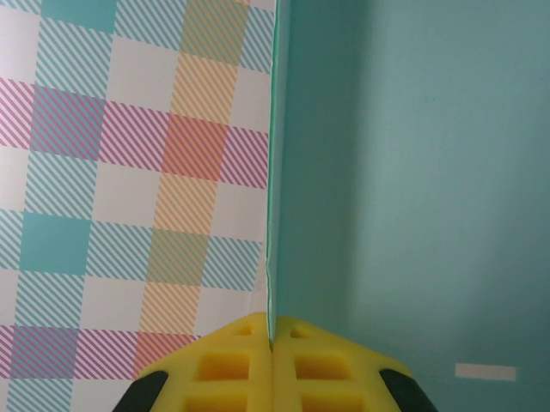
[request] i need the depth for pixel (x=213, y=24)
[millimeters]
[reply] 482 millimeters
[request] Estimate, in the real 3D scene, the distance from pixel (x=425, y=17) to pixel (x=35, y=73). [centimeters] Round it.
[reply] 50 centimeters
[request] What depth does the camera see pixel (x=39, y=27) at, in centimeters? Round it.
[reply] 44 centimeters
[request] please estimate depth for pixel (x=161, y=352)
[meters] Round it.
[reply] 0.56 meters
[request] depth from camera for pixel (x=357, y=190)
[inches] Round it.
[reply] 5 inches
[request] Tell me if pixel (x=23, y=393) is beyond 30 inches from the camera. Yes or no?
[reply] no
